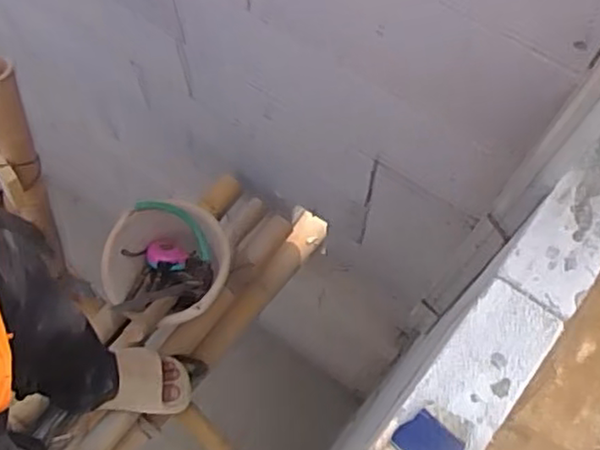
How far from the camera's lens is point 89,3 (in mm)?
1382

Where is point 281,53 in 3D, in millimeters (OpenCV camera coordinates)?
(-28, -254, 990)

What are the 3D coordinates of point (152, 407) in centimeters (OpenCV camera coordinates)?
(-29.7, 36.8, 133.9)

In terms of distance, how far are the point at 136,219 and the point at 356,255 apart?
0.50 m

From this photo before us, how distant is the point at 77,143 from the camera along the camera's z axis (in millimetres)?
2001

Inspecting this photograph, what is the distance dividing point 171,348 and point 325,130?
23.65 inches

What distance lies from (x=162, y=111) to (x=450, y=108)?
2.985 feet

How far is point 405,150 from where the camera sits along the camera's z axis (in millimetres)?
1004

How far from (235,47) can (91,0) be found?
1.594ft

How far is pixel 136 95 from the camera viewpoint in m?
1.59

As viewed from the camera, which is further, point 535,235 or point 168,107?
point 168,107

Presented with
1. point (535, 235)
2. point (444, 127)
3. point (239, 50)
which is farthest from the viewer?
point (239, 50)

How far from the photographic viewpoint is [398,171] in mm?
1070

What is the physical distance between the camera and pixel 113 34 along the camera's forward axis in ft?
4.70

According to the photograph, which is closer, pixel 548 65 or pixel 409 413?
pixel 409 413

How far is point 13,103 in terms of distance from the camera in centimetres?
87.9

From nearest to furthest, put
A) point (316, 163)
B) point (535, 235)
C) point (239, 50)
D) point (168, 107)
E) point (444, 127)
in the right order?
1. point (535, 235)
2. point (444, 127)
3. point (239, 50)
4. point (316, 163)
5. point (168, 107)

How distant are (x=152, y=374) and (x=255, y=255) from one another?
1.145 ft

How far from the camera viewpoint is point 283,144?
1256 mm

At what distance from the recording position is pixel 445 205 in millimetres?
1059

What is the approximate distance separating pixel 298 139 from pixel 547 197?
2.045ft

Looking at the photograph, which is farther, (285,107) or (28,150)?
(285,107)

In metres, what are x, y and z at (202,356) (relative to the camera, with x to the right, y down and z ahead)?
(-0.205, 0.278, 1.406)
